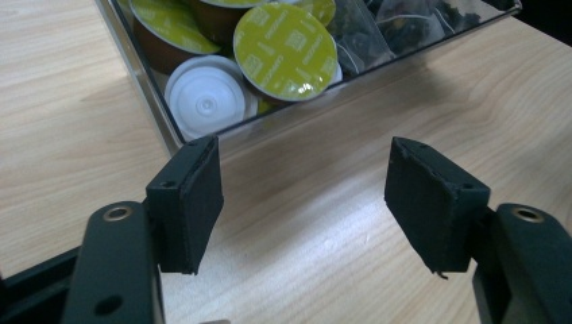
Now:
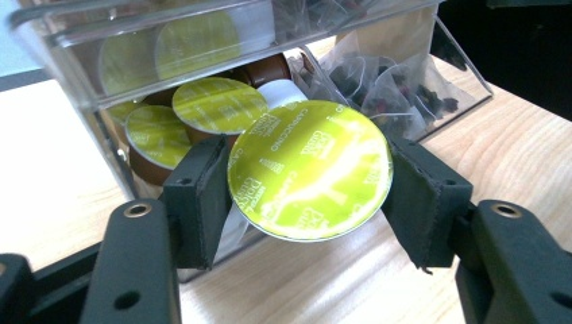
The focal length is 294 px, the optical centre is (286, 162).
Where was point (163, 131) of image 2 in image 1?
[169, 12]
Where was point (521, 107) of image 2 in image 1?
[544, 43]
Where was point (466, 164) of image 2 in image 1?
[478, 93]
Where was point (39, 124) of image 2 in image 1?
[39, 31]
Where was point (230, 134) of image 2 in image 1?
[235, 6]
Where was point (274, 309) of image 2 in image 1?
[276, 207]
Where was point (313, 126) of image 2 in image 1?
moved
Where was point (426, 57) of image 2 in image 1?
out of view
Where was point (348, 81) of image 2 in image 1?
out of view
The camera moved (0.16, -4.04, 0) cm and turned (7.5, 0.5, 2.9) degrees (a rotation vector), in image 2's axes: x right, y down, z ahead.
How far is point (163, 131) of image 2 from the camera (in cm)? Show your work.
In image 1: (169, 12)
Lens distortion: small
Without the rotation = (169, 12) rotated by (-7.5, -0.5, -2.9) degrees = (166, 63)
Disparity in y = 63 − 131 = -68 px
Pixels from centre = 63 − 162 = -99 px
Depth = (focal length × move down − pixels from centre × move ahead) / disparity = (294 × (-4.04) − (-99) × 0) / (-68) = (-1187.76 − 0) / (-68) = -1187.76 / (-68) = 17.5 cm
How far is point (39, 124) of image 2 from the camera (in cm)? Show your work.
In image 1: (39, 31)
Lens distortion: small
Without the rotation = (39, 31) rotated by (-7.5, -0.5, -2.9) degrees = (41, 86)
Disparity in y = 86 − 124 = -38 px
Pixels from centre = 86 − 162 = -76 px
Depth = (focal length × move down − pixels from centre × move ahead) / disparity = (294 × (-4.04) − (-76) × 0) / (-38) = (-1187.76 − 0) / (-38) = -1187.76 / (-38) = 31.3 cm
